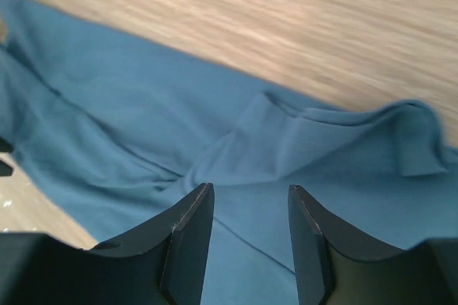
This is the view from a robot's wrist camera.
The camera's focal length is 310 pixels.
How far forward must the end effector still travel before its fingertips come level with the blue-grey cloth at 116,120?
0.157 meters
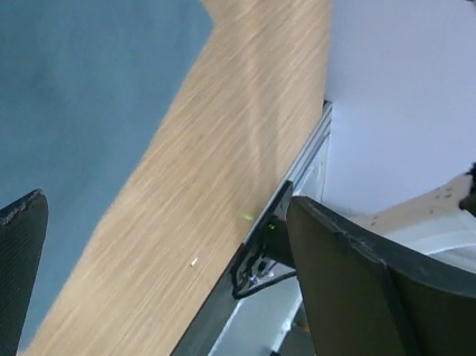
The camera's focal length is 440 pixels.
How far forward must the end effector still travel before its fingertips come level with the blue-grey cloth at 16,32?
0.061 meters
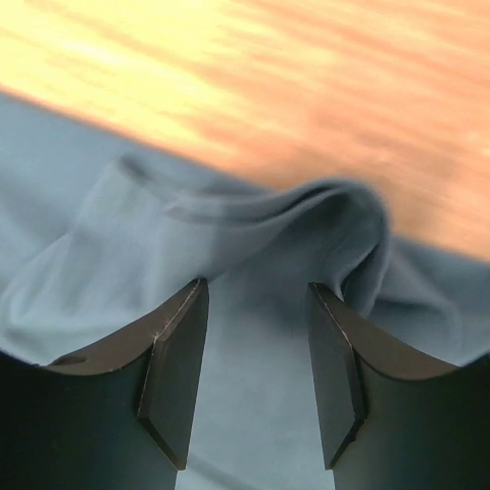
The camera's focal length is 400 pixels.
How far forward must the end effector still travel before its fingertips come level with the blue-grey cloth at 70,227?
0.048 meters
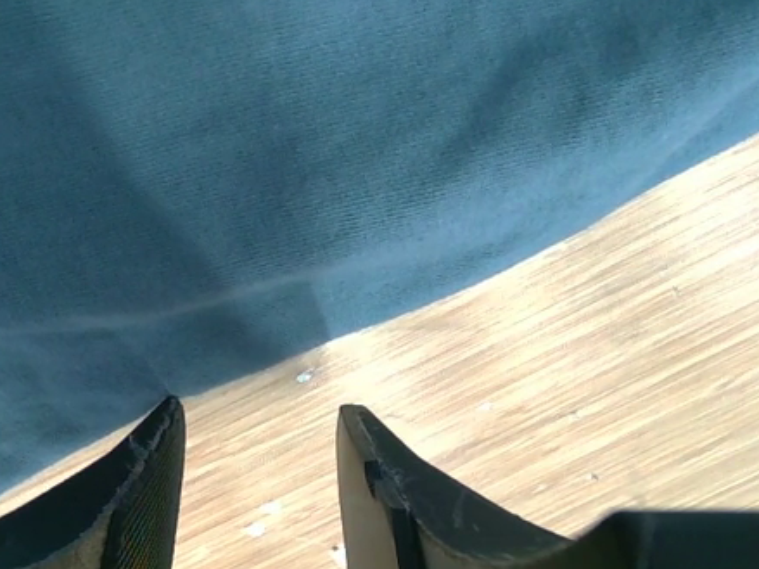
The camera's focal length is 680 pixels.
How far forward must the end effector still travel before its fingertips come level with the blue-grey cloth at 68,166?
0.007 meters
